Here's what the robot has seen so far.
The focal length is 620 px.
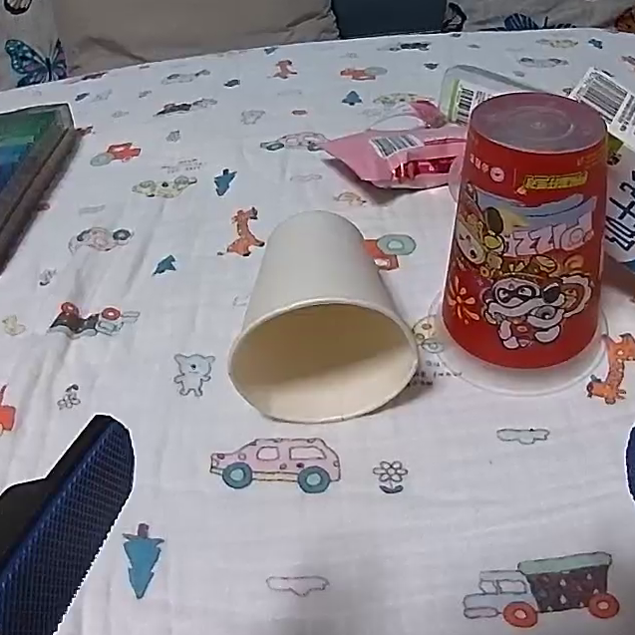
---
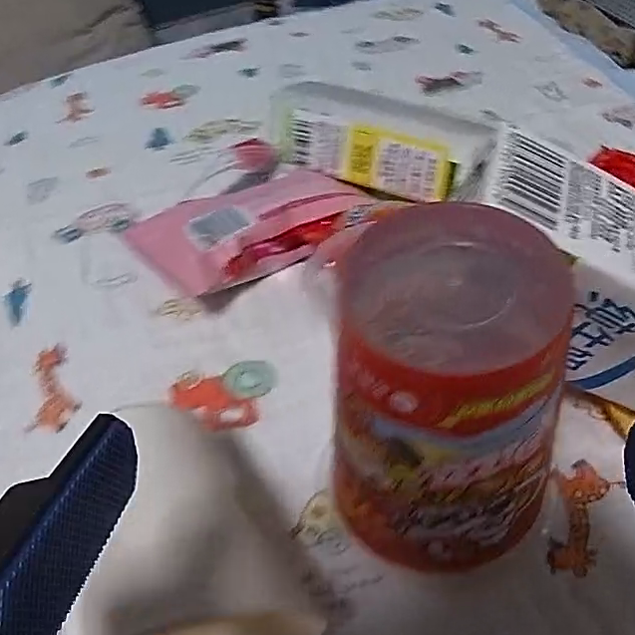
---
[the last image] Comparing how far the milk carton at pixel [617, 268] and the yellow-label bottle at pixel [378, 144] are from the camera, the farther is the yellow-label bottle.
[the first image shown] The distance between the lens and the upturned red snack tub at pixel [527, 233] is 9 in.
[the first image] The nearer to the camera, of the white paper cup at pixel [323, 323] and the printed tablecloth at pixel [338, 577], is the printed tablecloth.
